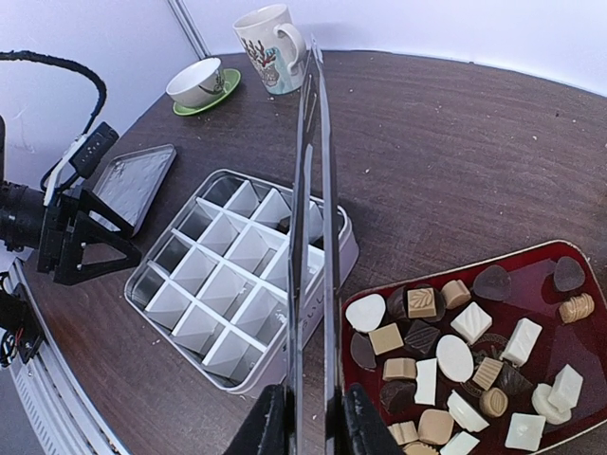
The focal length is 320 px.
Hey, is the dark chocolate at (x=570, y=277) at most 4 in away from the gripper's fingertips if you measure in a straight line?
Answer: no
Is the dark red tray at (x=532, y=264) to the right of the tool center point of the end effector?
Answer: yes
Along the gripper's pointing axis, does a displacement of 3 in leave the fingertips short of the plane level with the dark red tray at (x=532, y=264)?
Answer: yes
